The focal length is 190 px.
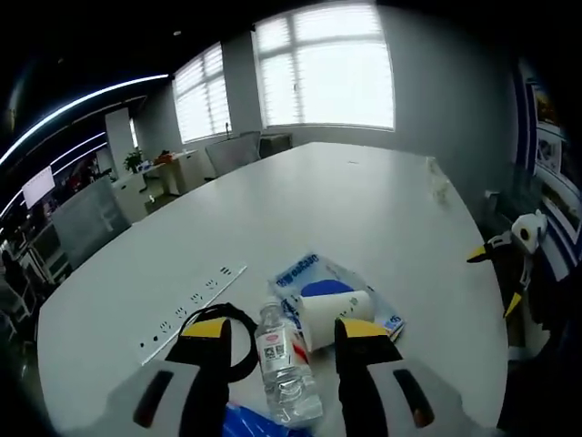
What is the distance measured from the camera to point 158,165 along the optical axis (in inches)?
90.07

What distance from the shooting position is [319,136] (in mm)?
2063

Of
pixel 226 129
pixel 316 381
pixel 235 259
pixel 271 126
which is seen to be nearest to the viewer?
pixel 316 381

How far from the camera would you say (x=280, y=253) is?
1.323 feet

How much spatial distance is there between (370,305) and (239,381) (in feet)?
0.640

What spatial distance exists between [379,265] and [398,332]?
156 millimetres

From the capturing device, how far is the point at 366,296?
0.211 metres

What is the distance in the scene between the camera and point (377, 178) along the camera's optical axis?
0.734 metres

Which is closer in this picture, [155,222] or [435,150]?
[155,222]

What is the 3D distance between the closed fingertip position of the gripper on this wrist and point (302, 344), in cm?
11.1

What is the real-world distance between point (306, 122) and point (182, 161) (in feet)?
6.410

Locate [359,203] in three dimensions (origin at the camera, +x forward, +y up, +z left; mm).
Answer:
(558, 84, -223)

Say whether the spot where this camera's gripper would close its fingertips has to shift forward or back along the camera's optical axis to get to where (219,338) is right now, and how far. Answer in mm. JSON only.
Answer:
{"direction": "back", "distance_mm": 44}

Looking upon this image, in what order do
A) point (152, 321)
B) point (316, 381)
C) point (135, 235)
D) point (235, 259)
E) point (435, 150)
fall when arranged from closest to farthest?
1. point (316, 381)
2. point (152, 321)
3. point (235, 259)
4. point (135, 235)
5. point (435, 150)

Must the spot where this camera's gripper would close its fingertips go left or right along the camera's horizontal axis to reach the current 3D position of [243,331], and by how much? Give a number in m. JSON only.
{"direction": "left", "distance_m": 0.063}

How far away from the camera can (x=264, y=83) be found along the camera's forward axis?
2.012 metres

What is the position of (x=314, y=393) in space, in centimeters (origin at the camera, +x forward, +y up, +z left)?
(15.1, -17.6, -2.9)

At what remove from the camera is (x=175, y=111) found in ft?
10.216

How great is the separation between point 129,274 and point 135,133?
6955 millimetres

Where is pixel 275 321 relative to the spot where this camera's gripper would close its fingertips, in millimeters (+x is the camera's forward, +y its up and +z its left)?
(93, -61, 12)

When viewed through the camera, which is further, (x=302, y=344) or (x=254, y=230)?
(x=254, y=230)

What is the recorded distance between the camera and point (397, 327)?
0.210 m

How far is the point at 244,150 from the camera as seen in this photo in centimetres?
130.9

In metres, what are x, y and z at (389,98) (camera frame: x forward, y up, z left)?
(1.414, 1.355, -1.053)

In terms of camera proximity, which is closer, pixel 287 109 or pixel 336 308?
pixel 336 308

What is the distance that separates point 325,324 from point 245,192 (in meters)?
0.620

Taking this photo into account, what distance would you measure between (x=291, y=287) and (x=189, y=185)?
121.02 inches
